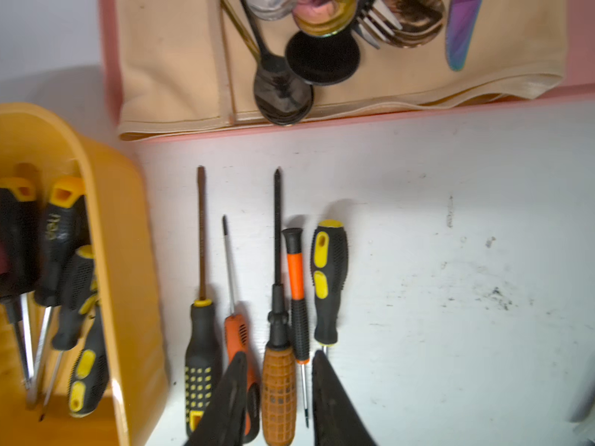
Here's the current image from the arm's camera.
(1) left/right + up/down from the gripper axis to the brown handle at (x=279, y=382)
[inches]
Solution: 0.1in to the right; 3.4in down
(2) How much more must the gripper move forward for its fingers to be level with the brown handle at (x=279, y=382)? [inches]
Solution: About 1.9in
